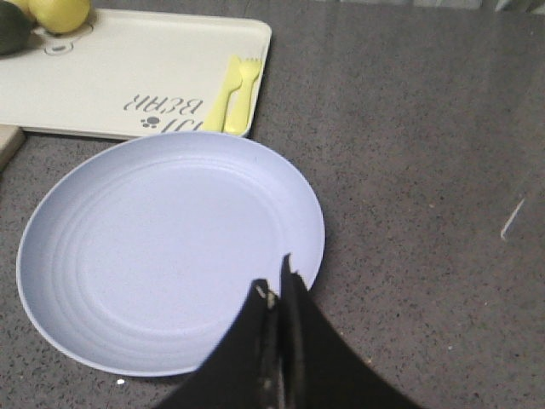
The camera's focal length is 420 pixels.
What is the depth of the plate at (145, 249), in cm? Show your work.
Real size: about 22.3 cm
Edges: (43, 334), (286, 160)
Apparent size = sqrt((286 - 43)^2 + (334 - 160)^2) = 299 px
Distance from the camera = focal length * real size / apparent size = 420 * 22.3 / 299 = 31.3 cm
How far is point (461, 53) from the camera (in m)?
0.562
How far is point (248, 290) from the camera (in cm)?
31.6
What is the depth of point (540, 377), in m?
0.281
